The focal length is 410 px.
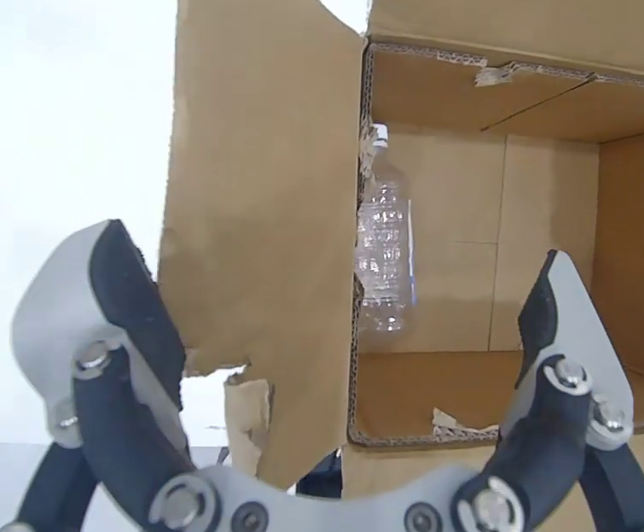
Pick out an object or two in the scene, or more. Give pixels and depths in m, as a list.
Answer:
- bottle (385, 248): 0.381 m

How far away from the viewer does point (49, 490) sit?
79mm

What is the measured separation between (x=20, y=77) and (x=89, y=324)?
0.37 metres

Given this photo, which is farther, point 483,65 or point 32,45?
point 32,45

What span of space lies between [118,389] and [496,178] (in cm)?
39.6

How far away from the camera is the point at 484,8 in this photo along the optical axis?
0.658ft

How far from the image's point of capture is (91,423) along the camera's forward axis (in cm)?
7.7

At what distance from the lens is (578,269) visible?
0.41m

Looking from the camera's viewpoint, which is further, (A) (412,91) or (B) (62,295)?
(A) (412,91)

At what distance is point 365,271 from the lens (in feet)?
1.25

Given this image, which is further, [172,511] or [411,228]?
[411,228]

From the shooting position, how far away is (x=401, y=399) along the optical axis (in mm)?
294

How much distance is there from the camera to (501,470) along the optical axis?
70 mm

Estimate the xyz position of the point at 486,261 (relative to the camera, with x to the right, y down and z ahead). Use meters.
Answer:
(0.166, -0.004, 0.404)

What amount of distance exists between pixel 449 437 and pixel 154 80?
363mm

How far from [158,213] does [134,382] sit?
310mm

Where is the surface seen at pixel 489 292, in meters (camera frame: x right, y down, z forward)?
(0.169, 0.027, 0.407)

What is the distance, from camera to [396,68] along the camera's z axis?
0.802ft
